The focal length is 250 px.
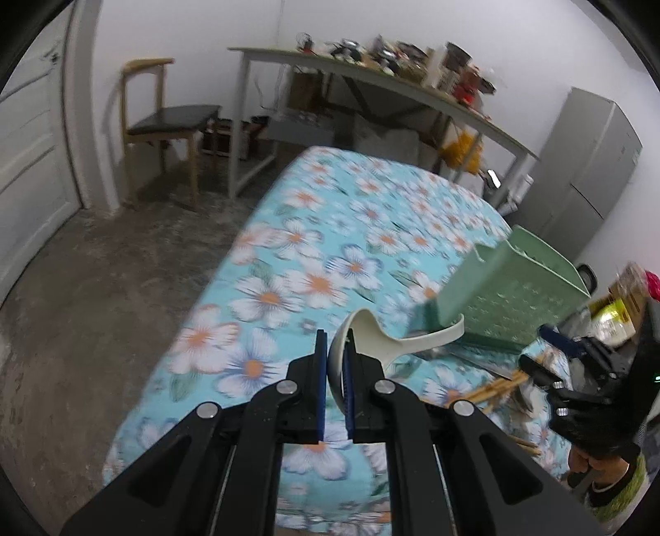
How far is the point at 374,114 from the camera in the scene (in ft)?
4.848

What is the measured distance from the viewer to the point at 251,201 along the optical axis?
115.1 cm

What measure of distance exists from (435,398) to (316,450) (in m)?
0.125

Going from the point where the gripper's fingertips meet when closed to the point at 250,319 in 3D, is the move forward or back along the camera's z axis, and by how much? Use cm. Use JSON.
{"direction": "forward", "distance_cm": 9.2}

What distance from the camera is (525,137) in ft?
4.766

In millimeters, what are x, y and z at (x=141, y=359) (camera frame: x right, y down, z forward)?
(-554, 238, 565)

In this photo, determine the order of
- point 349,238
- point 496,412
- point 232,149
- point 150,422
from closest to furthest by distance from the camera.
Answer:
point 150,422 < point 496,412 < point 349,238 < point 232,149

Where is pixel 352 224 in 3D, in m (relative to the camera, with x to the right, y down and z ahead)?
(0.032, -0.077, 0.359)

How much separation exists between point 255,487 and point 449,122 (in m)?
2.083

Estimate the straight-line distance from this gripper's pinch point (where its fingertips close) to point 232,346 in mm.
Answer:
112

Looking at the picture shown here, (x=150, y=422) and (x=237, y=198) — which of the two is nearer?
(x=150, y=422)

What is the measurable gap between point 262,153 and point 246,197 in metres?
0.548

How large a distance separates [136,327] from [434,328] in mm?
812

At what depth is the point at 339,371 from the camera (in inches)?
4.00

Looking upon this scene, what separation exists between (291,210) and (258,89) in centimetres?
190.9

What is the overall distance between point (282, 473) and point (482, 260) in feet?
0.814

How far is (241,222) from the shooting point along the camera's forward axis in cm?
103.9

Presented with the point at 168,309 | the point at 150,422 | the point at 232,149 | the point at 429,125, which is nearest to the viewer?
the point at 150,422

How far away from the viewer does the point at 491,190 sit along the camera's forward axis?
5.129 feet

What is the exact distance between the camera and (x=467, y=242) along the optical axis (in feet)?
1.371

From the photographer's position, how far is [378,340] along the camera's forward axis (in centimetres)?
13.9

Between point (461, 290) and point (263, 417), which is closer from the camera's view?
point (263, 417)

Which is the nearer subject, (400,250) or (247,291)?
(247,291)

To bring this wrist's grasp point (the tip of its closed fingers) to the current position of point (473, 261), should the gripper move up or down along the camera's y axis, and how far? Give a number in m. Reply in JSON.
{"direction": "up", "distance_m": 0.051}

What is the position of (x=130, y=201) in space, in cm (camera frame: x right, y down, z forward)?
(-100.3, -38.5, 94.1)

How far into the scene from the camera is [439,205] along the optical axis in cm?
48.4

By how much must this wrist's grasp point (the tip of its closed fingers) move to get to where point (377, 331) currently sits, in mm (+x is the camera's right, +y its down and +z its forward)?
(27, -5, 9)
